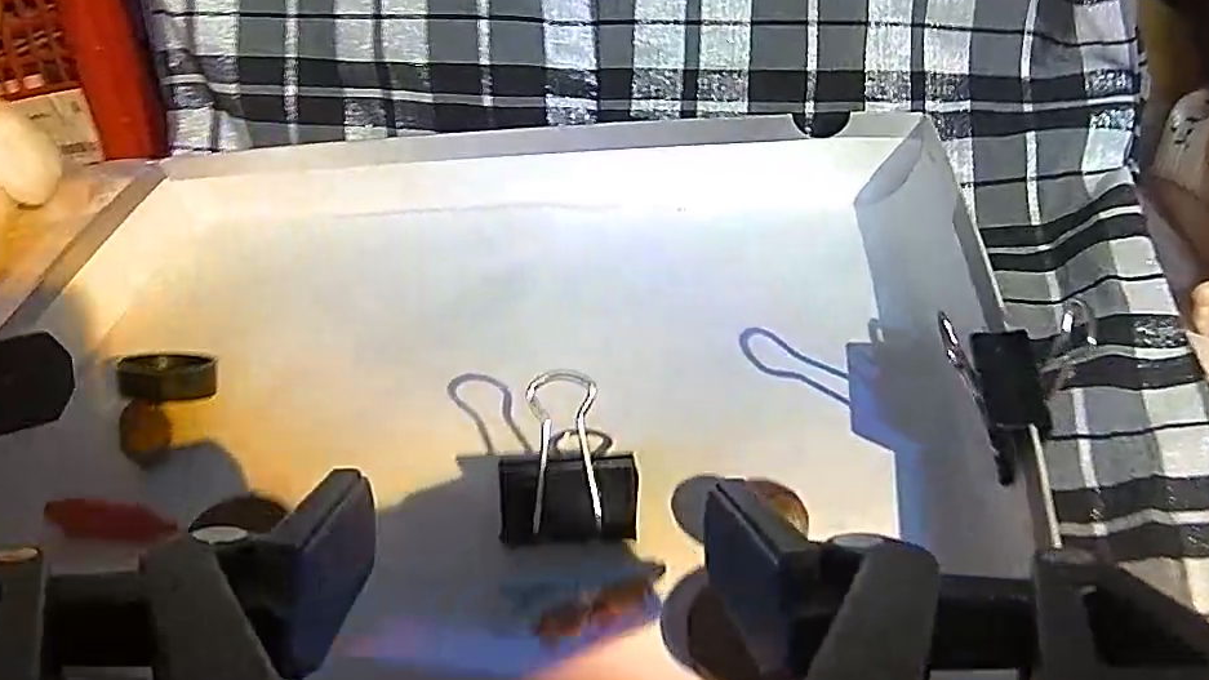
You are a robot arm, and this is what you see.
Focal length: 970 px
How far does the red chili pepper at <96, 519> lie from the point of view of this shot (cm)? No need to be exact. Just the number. 25
